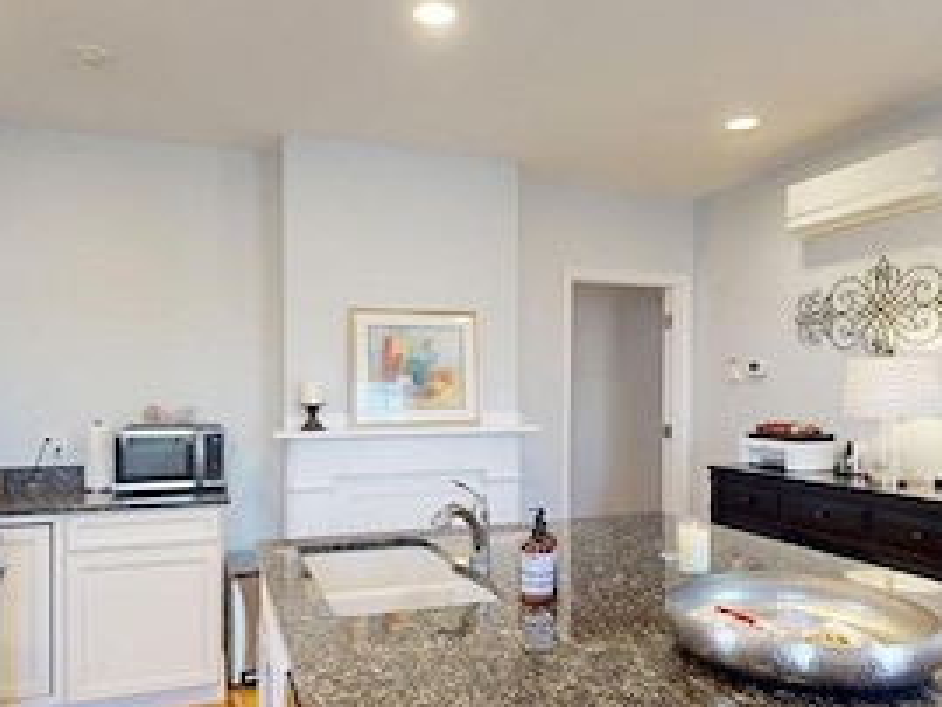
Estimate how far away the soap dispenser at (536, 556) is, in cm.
158.7
